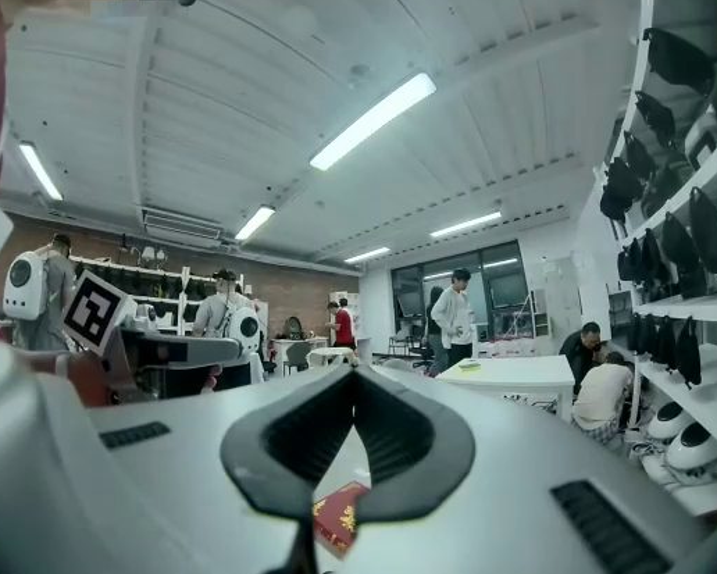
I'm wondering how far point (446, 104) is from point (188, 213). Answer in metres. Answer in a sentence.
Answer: My estimate is 4.0 m.
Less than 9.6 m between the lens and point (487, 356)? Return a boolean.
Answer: True
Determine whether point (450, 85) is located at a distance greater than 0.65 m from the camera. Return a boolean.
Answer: True
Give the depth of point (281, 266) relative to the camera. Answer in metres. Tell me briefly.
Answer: Somewhere near 4.8 m.
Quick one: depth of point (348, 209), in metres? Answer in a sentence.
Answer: The depth is 3.2 m.
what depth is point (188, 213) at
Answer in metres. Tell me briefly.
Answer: About 2.8 m from the camera.
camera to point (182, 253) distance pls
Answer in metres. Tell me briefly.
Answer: Maybe 3.3 m.
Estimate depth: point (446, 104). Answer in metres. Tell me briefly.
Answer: Estimated at 1.4 m.
